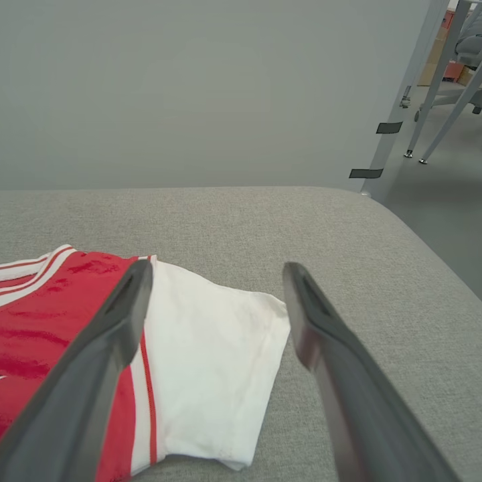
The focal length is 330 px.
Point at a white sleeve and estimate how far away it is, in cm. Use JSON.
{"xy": [216, 327], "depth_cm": 24.0}
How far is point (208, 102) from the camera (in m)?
0.551
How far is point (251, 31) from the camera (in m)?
0.488
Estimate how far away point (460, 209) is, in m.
1.190
